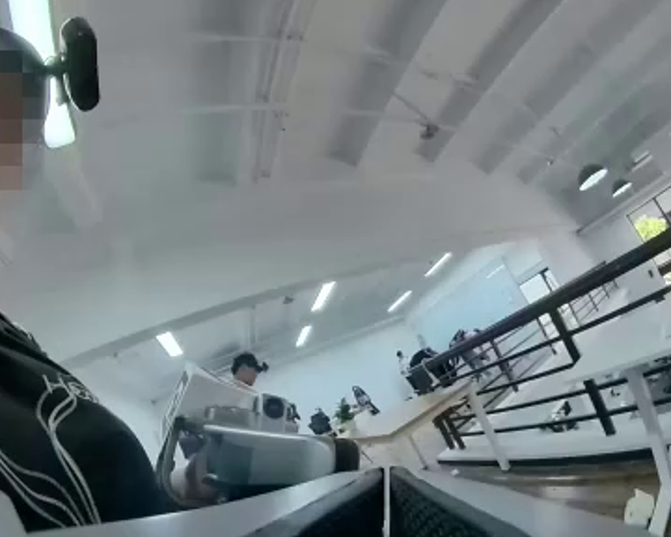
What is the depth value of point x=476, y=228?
about 452cm
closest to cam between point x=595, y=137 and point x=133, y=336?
point x=133, y=336
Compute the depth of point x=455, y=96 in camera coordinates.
about 394cm
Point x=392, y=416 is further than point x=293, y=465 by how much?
about 196cm
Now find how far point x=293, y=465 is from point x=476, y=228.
about 507cm
